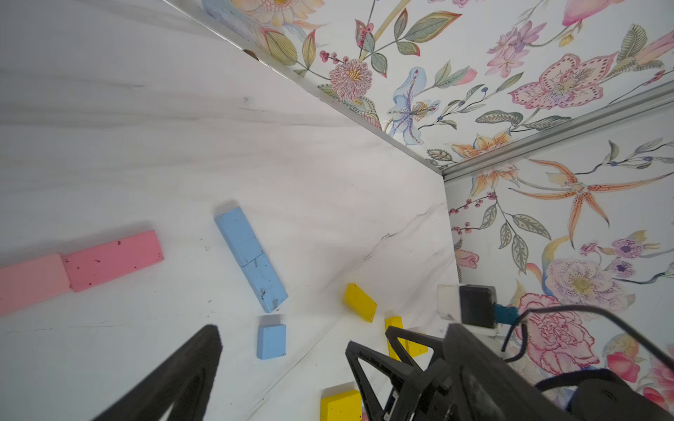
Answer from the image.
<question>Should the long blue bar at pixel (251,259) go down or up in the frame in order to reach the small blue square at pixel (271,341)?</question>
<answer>down</answer>
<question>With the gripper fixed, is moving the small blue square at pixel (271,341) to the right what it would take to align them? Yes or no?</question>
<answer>yes</answer>
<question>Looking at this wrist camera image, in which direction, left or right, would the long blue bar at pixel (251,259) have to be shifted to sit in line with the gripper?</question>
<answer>right</answer>
